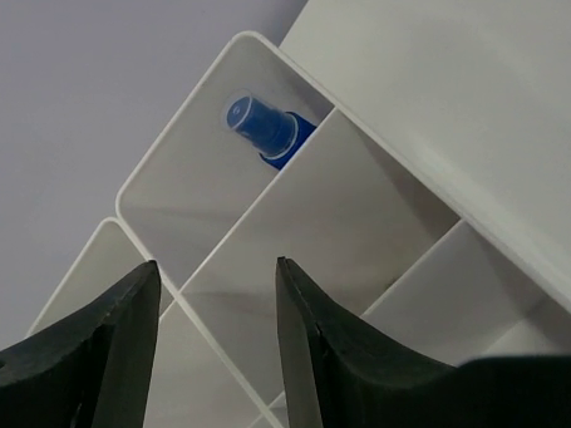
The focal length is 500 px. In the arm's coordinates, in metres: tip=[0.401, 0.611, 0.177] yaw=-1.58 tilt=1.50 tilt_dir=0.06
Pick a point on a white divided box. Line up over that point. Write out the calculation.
White divided box: at (176, 141)
Spot straight below the gripper: (431, 361)
Gap right in the image ≈ -0.026 m
Gap up in the image ≈ 0.068 m
Image right, in the arm's axes = (cos(yaw), sin(yaw)) = (cos(-1.58), sin(-1.58)) = (-0.009, -1.000)
Image up, in the arm's axes = (-sin(yaw), cos(yaw)) = (1.000, -0.009)
Move = gap right × image right + gap up × image up = -0.026 × (-0.009, -1.000) + 0.068 × (1.000, -0.009) = (0.068, 0.025) m
Target = tip + move = (0.401, 0.611) + (0.068, 0.025) = (0.469, 0.636) m
Distance to move = √(0.068² + 0.025²) = 0.072 m
Already lined up (within 0.02 m)? 0.072 ≥ 0.02, so no
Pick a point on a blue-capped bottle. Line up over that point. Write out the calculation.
Blue-capped bottle: at (264, 128)
Spot straight below the gripper: (431, 361)
Gap right in the image ≈ 0.017 m (as if seen from straight overhead; perspective puts the point's pixel left of the landing spot)
Gap up in the image ≈ 0.050 m
Image right, in the arm's axes = (cos(yaw), sin(yaw)) = (cos(-1.58), sin(-1.58)) = (-0.009, -1.000)
Image up, in the arm's axes = (-sin(yaw), cos(yaw)) = (1.000, -0.009)
Move = gap right × image right + gap up × image up = 0.017 × (-0.009, -1.000) + 0.050 × (1.000, -0.009) = (0.050, -0.017) m
Target = tip + move = (0.401, 0.611) + (0.050, -0.017) = (0.451, 0.594) m
Distance to move = √(0.050² + (-0.017)²) = 0.053 m
Already lined up (within 0.02 m)? 0.053 ≥ 0.02, so no
